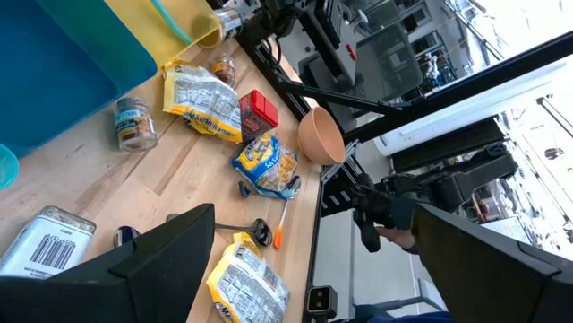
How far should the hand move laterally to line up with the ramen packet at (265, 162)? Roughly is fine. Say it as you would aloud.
left: fifty-two millimetres
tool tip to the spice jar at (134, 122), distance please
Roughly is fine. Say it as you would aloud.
two hundred ninety-one millimetres
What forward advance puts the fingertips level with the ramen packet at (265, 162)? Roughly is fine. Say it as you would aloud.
three hundred seventy-eight millimetres
